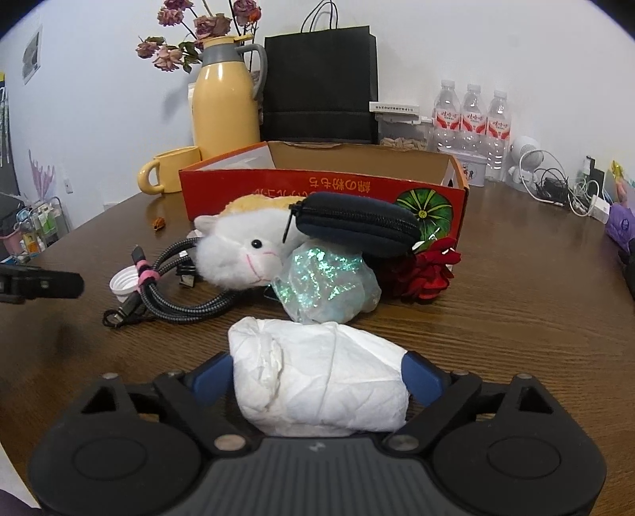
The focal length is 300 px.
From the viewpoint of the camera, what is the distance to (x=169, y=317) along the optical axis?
0.19 meters

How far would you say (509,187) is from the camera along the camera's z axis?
21.49 inches

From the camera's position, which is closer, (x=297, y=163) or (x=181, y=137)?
(x=297, y=163)

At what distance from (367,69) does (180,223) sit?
465 mm

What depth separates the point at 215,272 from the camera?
0.573ft

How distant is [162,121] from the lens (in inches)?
31.11

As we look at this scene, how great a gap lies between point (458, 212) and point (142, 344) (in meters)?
0.28

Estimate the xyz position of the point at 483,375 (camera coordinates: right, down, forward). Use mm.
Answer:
(101, 54, 153)

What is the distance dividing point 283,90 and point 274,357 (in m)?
0.65

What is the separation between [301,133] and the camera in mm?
600

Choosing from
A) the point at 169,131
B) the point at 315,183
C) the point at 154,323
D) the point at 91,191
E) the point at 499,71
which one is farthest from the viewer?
the point at 91,191

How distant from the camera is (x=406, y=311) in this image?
0.20 metres

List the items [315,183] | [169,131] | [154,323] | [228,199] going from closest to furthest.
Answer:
1. [154,323]
2. [315,183]
3. [228,199]
4. [169,131]

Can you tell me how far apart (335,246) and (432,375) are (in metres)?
0.09

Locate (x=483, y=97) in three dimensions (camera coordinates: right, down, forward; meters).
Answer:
(0.384, -0.439, 0.503)

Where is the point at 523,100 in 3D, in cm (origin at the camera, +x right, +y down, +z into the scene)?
(48.6, -44.1, 46.6)

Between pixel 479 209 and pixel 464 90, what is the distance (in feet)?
1.22

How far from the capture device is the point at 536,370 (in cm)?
15.0

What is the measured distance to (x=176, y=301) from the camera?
22.1 centimetres

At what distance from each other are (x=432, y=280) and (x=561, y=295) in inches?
6.19

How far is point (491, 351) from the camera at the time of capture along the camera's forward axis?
0.17 m

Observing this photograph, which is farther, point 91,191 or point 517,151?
point 91,191

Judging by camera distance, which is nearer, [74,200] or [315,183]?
[315,183]
